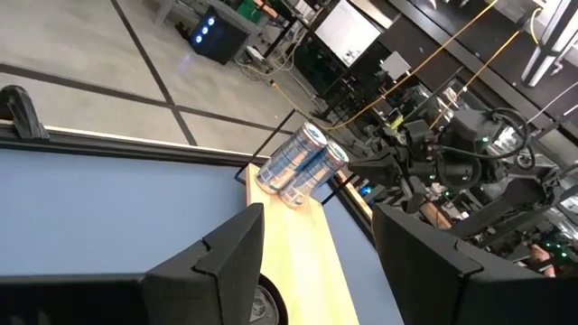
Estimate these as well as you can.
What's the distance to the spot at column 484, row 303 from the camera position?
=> I'd estimate 5.3 cm.
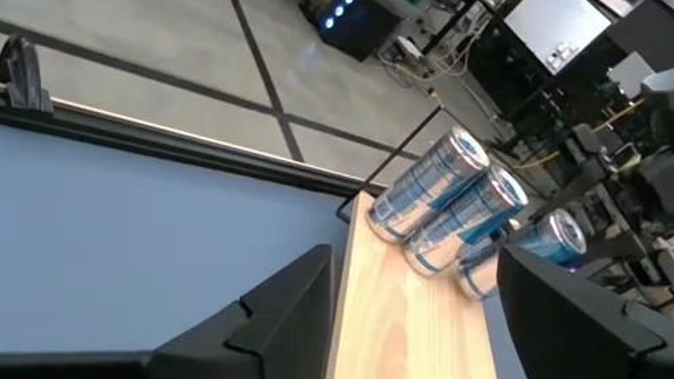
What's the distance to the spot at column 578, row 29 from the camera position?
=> I'd estimate 306.3 cm.
